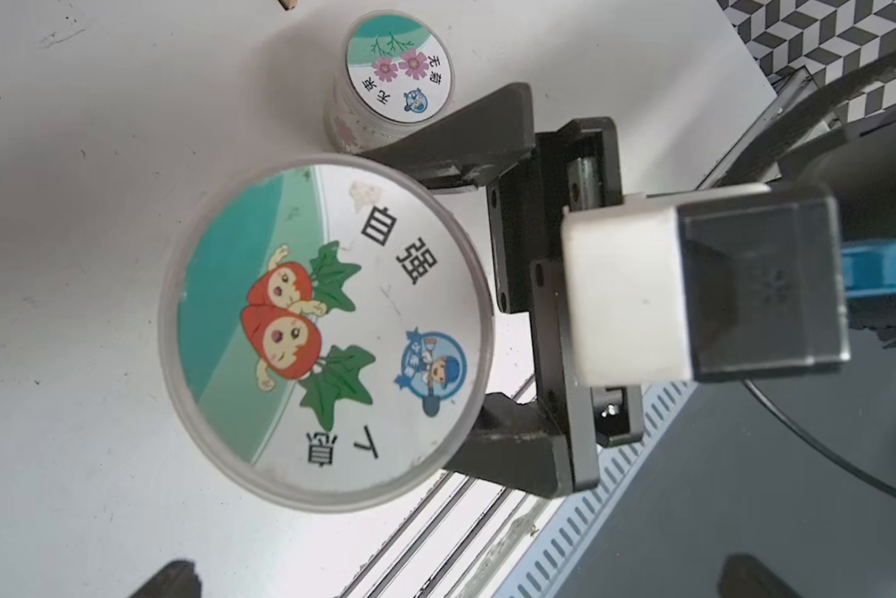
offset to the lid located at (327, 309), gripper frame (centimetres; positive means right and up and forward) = (-2.9, 1.5, 6.0)
